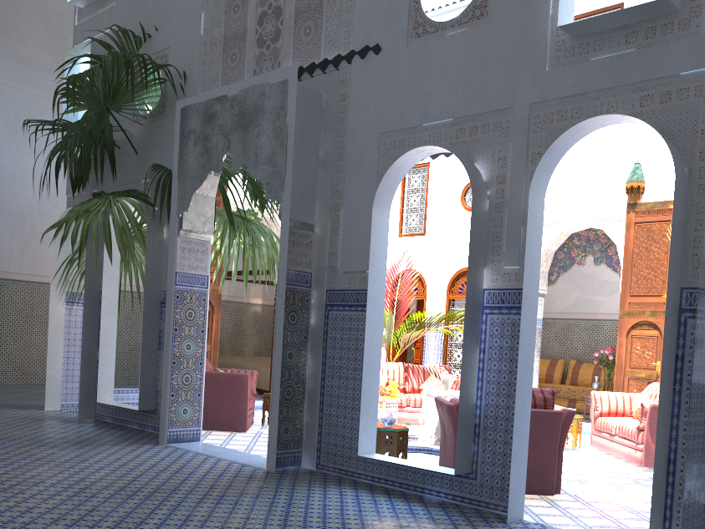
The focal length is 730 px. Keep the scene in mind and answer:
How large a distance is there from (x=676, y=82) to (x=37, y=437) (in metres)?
4.44

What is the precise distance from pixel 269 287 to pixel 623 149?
620 cm

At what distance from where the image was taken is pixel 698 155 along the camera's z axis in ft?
10.1

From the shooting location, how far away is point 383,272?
4141 mm

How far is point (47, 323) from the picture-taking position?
9.54m

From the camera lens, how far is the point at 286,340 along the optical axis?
4399 millimetres

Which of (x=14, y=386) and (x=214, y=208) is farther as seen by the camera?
(x=14, y=386)

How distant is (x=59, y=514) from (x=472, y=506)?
1.95m

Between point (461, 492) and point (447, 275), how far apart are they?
606 centimetres

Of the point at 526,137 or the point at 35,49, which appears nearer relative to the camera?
the point at 526,137

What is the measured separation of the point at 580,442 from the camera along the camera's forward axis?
6.64 meters

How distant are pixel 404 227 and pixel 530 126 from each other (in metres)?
6.68

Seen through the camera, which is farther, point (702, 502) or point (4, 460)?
point (4, 460)

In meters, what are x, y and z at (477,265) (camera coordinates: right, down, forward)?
(0.62, 0.01, 3.67)

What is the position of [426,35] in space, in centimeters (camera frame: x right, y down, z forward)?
(40, -122, 416)

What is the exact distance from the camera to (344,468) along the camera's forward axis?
420cm

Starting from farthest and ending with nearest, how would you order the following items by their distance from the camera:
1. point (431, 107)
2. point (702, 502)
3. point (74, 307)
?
point (74, 307)
point (431, 107)
point (702, 502)

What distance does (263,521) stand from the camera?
305 centimetres

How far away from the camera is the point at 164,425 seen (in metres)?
5.01

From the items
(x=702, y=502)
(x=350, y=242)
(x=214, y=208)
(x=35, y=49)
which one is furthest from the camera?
(x=35, y=49)

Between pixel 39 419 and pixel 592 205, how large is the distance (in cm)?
609

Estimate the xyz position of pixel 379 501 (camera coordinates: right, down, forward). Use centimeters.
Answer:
(14, 119, 358)

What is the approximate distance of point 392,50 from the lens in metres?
4.32
